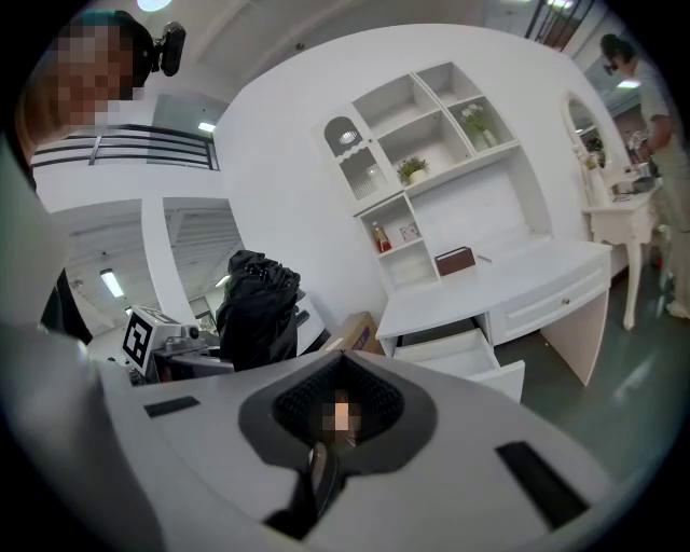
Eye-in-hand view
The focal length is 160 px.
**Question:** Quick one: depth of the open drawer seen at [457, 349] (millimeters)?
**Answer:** 530mm

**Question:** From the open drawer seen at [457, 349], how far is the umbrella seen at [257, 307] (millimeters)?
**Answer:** 703mm

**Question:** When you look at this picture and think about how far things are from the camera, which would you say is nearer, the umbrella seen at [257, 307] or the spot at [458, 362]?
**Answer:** The umbrella seen at [257, 307]

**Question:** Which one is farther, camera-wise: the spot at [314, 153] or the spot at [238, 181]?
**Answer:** The spot at [238, 181]

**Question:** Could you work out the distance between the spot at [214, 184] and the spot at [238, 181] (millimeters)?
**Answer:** 399mm

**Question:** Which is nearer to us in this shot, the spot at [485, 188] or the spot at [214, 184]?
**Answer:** The spot at [485, 188]

